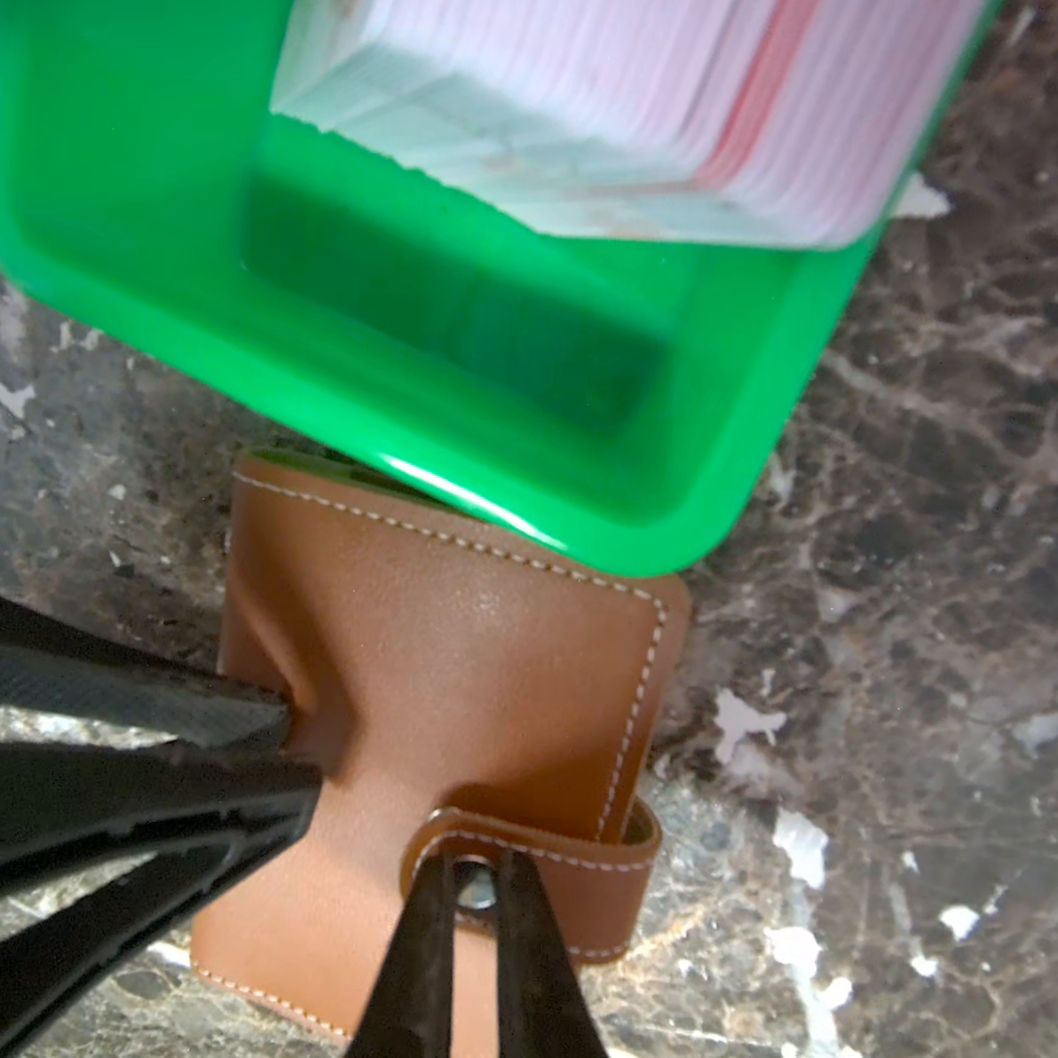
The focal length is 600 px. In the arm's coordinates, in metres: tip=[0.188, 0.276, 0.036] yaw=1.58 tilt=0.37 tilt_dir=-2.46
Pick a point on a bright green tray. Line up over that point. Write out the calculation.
Bright green tray: pixel (574, 382)
Where the gripper would land: (493, 795)
Offset right in the picture ≈ 0.014 m
Offset up in the picture ≈ 0.073 m
Picture right, in the arm's axes = (cos(yaw), sin(yaw)) = (cos(1.58), sin(1.58)) = (-0.009, 1.000)
Picture up, in the arm's axes = (-sin(yaw), cos(yaw)) = (-1.000, -0.009)
Move = offset right × picture right + offset up × picture up = 0.014 × (-0.009, 1.000) + 0.073 × (-1.000, -0.009) = (-0.073, 0.013) m
Target = tip + move = (0.188, 0.276) + (-0.073, 0.013) = (0.115, 0.289) m
Distance to move = √((-0.073)² + 0.013²) = 0.074 m
Already lined up (within 0.02 m)? 0.074 ≥ 0.02, so no
